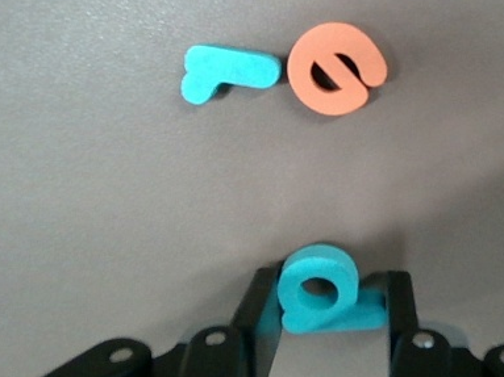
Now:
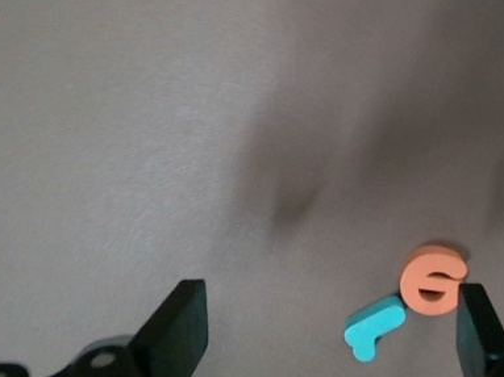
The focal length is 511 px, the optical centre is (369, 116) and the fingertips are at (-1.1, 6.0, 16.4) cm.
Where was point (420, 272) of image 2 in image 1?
[327, 43]
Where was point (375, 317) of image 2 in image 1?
[238, 56]
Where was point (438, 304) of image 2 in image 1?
[326, 97]
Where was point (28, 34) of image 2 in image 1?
out of view
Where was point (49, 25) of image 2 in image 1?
out of view
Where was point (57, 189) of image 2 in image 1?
out of view
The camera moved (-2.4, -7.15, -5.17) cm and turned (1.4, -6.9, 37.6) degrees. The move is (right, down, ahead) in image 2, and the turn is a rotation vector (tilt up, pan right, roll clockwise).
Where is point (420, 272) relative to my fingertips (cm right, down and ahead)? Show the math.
Match in image 1: (327, 43)
Lens distortion: small
With the camera's turn undone = (327, 43) rotated by (-1.4, 6.9, -37.6) degrees = (353, 76)
Disparity in y = 76 - 272 = -196 px
Pixels from centre = 76 - 116 = -40 px
Depth = (focal length * move down - pixels from centre * move ahead) / disparity = (511 * (-7.15) - (-40) * (-5.17)) / (-196) = (-3653.65 - 206.8) / (-196) = -3860.45 / (-196) = 19.7 cm
Right of the camera = (x - centre x) * depth / focal length = (420 - 369) * 19.7 / 511 = 2.0 cm
Down from the camera = (y - centre y) * depth / focal length = (272 - 116) * 19.7 / 511 = 6.0 cm
From the fingertips = (right, down, depth) - fingertips = (2.0, 6.0, 19.7) - (-1.1, 6.0, 16.4) = (3.1, 0.0, 3.3) cm
If I closed now, would that point be between the fingertips? no
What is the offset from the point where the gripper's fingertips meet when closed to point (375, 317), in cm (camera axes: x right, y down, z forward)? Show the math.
Match in image 1: (238, 56)
Lens distortion: small
With the camera's turn undone = (238, 56) rotated by (-1.4, 6.9, -37.6) degrees = (293, 140)
Disparity in y = 140 - 317 = -177 px
Pixels from centre = 140 - 116 = 24 px
Depth = (focal length * move down - pixels from centre * move ahead) / disparity = (511 * (-7.15) - 24 * (-5.17)) / (-177) = (-3653.65 - (-124.08)) / (-177) = -3529.57 / (-177) = 19.9 cm
Right of the camera = (x - centre x) * depth / focal length = (375 - 369) * 19.9 / 511 = 0.2 cm
Down from the camera = (y - centre y) * depth / focal length = (317 - 116) * 19.9 / 511 = 7.8 cm
From the fingertips = (right, down, depth) - fingertips = (0.2, 7.8, 19.9) - (-1.1, 6.0, 16.4) = (1.3, 1.8, 3.5) cm
If I closed now, would that point be between the fingertips? no
